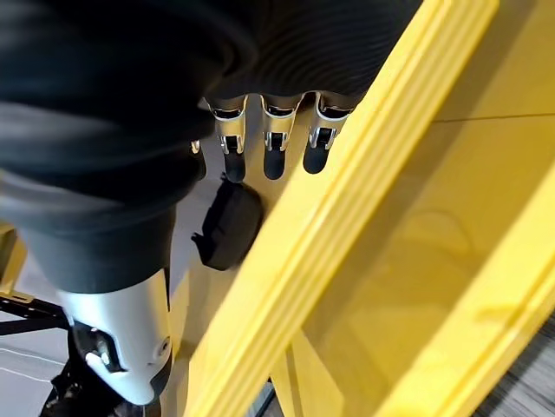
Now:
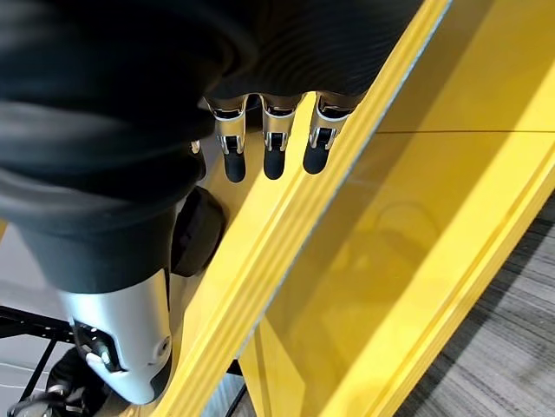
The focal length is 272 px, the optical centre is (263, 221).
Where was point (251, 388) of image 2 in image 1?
[280, 395]
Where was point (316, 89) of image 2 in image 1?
on the gripper
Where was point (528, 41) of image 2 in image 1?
out of view
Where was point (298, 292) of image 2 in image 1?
[334, 295]
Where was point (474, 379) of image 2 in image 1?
[543, 399]
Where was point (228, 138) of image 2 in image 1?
on the gripper
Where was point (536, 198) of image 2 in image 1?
out of view
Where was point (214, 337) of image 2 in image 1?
[256, 338]
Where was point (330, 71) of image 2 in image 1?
on the gripper
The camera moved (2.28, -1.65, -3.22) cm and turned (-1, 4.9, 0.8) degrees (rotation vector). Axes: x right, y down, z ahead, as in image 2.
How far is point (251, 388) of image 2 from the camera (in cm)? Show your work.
Match in image 1: (280, 395)
Lens distortion: small
Without the rotation = (280, 395) rotated by (1, -4.9, -0.8) degrees = (259, 388)
Shift in x = 259 − 251 = 8 px, too small to triangulate
Depth ≈ 66.5 cm
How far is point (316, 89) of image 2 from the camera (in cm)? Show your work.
Match in image 1: it moves with the camera, so can't triangulate
Depth ≈ 8.7 cm
